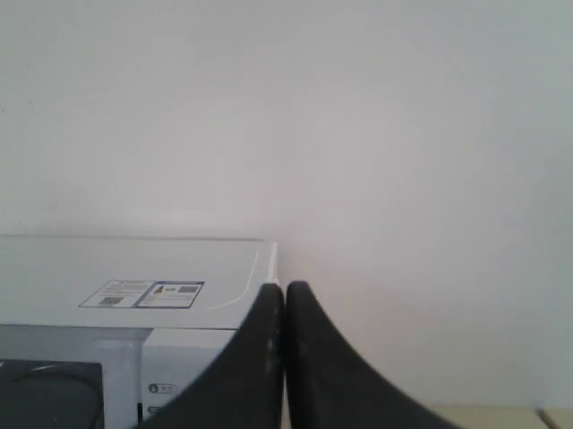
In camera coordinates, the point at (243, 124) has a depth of 57.7 cm.
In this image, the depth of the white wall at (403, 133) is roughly 57.5 cm.
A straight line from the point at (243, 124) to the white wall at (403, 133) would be 20.9 cm long.
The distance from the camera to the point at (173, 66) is 56.3 cm.
